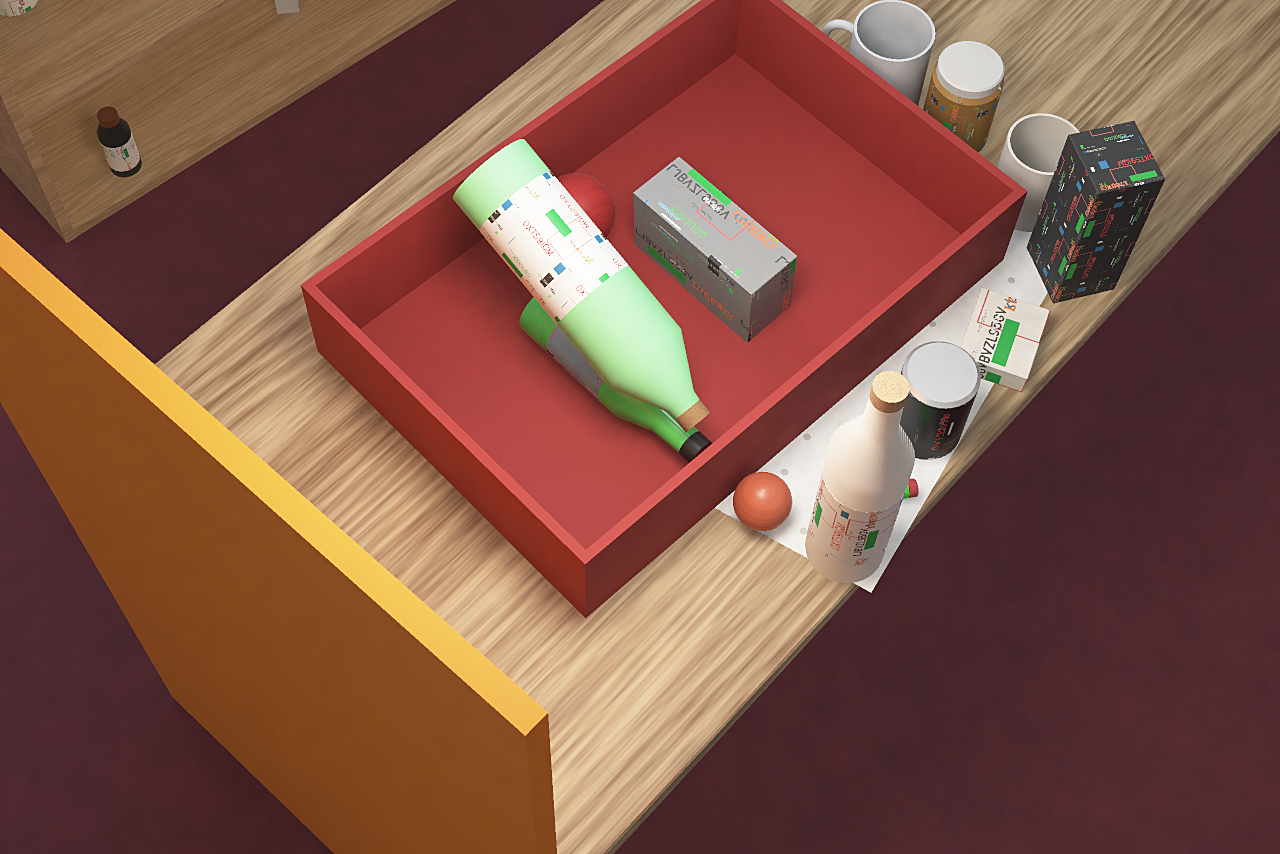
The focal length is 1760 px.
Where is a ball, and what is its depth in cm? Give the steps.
Position in the image: (762, 501)
Edge pixels: (733, 501), (791, 501)
Size in the image = 791 - 733 = 58 px
True size ~ 5.5 cm
Distance = focal length * true size / size in the image = 1760 * 5.5 / 58 = 166.9 cm
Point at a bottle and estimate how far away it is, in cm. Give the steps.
Position in the image: (862, 486)
Edge pixels: (823, 466), (906, 486)
Size in the image = sqrt((906 - 823)**2 + (486 - 466)**2) = 85 px
True size ~ 7.4 cm
Distance = focal length * true size / size in the image = 1760 * 7.4 / 85 = 153.2 cm
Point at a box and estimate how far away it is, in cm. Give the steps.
Position in the image: (1004, 337)
Edge pixels: (967, 328), (1036, 351)
Size in the image = sqrt((1036 - 967)**2 + (351 - 328)**2) = 73 px
True size ~ 7.3 cm
Distance = focal length * true size / size in the image = 1760 * 7.3 / 73 = 176.0 cm
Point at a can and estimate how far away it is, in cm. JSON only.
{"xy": [938, 397], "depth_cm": 164.1}
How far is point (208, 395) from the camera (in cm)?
175.1
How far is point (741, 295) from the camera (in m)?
1.728
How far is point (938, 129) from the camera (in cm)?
178.6
